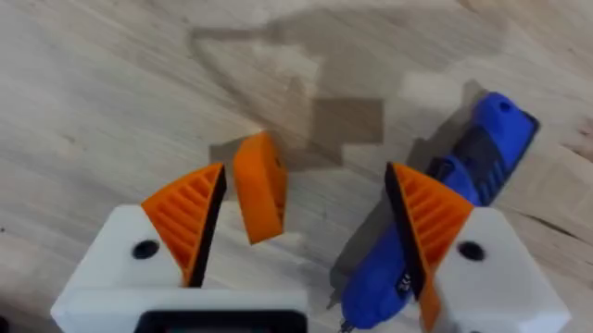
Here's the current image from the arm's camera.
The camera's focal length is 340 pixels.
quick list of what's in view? Orange block, blue and black tool, two gripper fingers, tabletop
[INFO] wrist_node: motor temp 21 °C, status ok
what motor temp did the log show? The log showed a motor temp of 21 °C.
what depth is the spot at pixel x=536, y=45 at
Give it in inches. Roughly 9.4 inches
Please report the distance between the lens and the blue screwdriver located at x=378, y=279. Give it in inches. Roughly 9.9 inches
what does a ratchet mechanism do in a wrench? Lets it turn the fastener one way only
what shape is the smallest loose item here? It's a small, chunky block with flat, angled faces.
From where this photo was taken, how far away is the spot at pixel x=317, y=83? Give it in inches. Roughly 9.7 inches
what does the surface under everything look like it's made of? Wood, or something wood-grained
